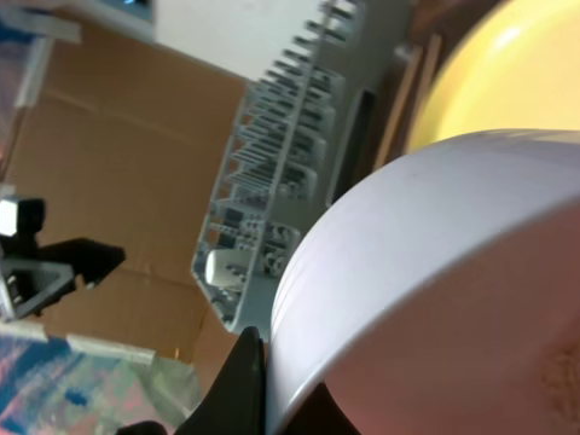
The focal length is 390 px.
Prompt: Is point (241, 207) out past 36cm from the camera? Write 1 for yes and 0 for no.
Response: 1

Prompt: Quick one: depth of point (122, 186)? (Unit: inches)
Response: about 40in

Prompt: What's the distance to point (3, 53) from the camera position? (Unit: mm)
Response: about 936mm

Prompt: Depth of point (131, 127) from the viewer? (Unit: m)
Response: about 1.02m

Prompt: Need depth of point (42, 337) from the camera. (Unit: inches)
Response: about 38in

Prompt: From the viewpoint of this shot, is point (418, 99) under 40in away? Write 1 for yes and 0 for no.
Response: 1

